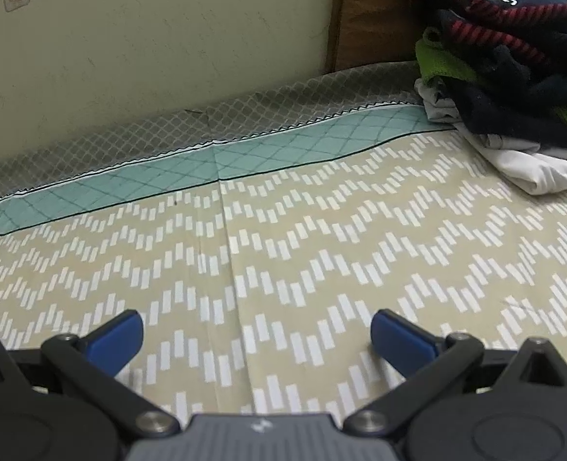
> Point to the zigzag bedspread, then give the depth in meters.
<301, 244>, 0.23 m
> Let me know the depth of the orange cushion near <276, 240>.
no orange cushion in this image
